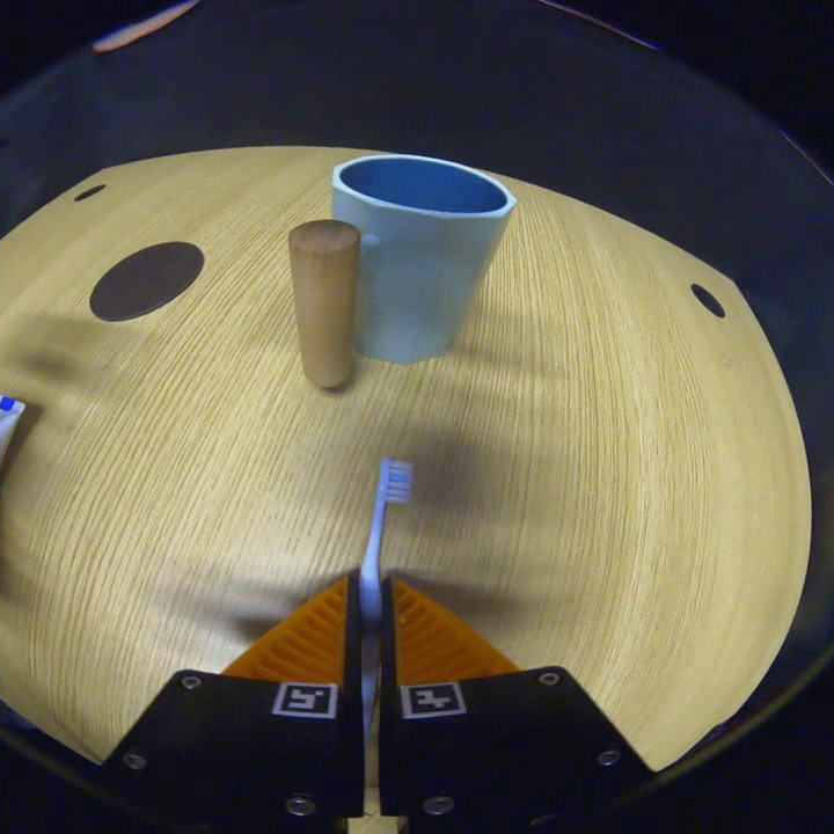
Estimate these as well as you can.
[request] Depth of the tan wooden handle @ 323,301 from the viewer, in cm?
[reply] 11.6 cm
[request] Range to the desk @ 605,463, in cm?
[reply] 17.1 cm
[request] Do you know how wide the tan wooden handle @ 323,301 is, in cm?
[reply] 2.1 cm
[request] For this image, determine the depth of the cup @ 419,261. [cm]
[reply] 13.1 cm
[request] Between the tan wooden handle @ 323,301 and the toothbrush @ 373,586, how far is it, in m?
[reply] 0.121 m
